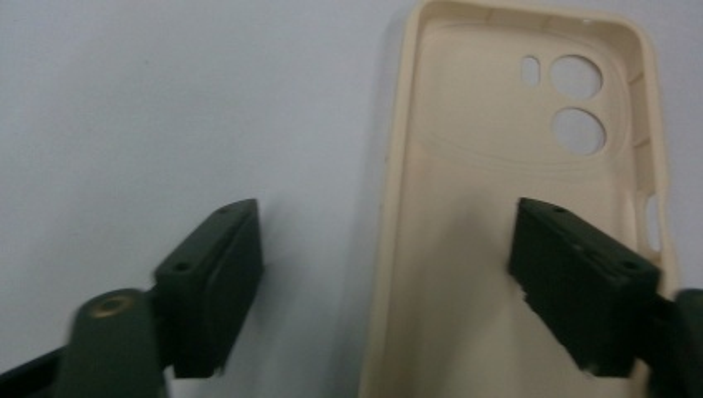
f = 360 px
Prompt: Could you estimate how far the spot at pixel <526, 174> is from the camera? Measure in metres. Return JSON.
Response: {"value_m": 0.116}

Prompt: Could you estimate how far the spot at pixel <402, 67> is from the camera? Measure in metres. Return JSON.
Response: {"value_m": 0.123}

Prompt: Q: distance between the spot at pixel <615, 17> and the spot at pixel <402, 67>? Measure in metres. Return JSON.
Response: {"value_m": 0.077}

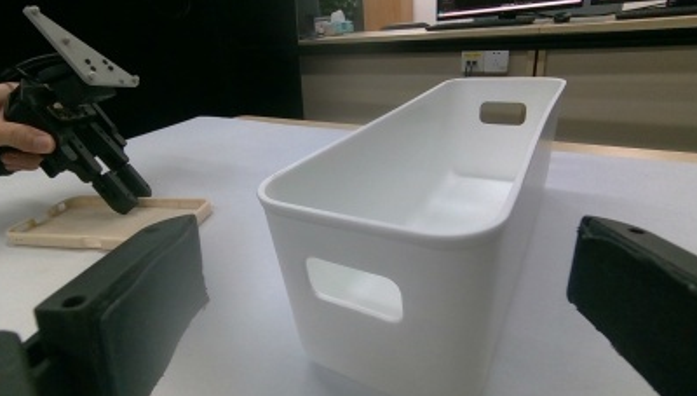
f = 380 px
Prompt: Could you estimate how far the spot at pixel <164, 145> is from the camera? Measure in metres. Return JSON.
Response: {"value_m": 0.598}

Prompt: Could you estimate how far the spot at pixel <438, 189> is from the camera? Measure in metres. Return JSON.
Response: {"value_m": 0.359}

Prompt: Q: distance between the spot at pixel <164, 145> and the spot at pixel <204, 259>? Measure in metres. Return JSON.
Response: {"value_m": 0.380}

